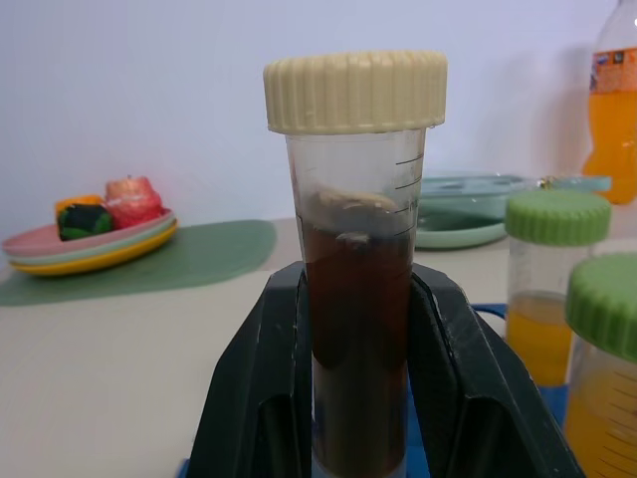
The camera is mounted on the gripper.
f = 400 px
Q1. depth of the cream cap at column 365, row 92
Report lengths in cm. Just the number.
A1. 6.2

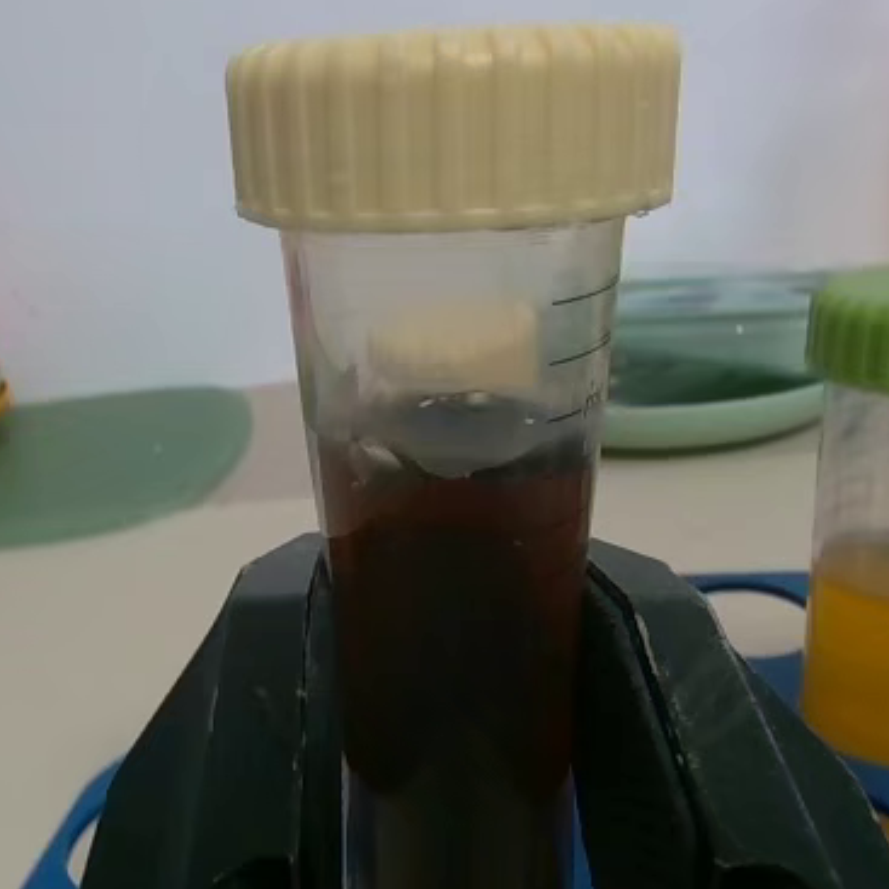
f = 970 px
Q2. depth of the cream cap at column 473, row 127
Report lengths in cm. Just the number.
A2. 6.1

